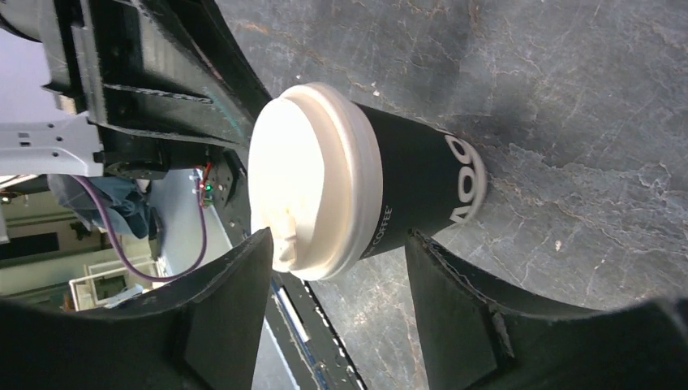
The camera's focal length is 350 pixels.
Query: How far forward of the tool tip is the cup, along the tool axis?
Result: Approximately 1.0 cm
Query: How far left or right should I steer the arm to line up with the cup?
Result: 0.9 cm right
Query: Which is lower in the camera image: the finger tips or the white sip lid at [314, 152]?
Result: The finger tips
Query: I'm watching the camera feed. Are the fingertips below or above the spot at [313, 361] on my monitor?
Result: Above
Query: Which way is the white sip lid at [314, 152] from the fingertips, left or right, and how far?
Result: 0.9 cm left
